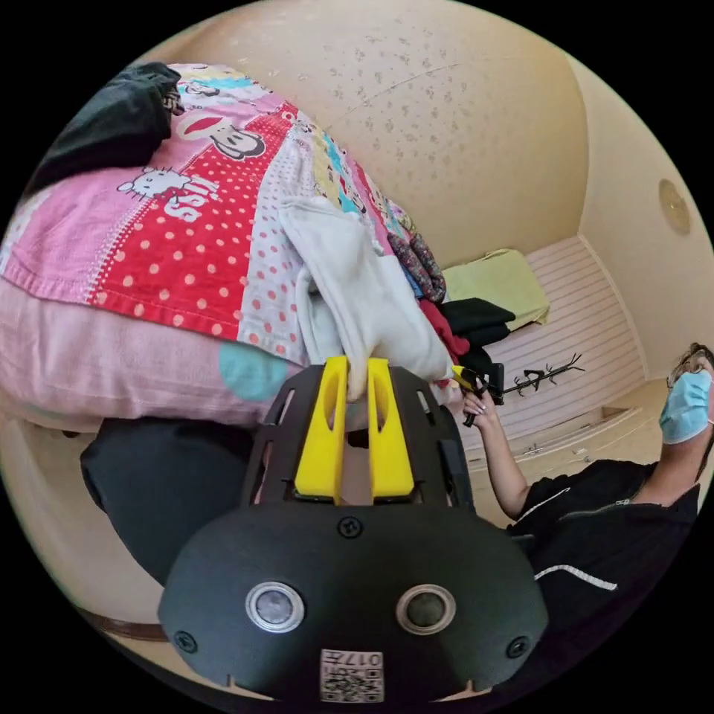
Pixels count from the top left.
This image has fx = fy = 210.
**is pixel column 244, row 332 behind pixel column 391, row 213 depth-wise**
No

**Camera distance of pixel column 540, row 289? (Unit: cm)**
About 179.4cm

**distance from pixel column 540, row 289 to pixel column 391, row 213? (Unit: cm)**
About 192.7cm

